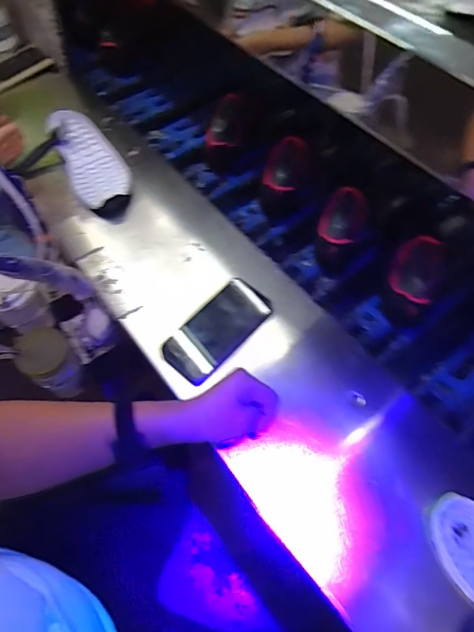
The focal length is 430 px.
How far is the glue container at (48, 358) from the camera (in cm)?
64.3
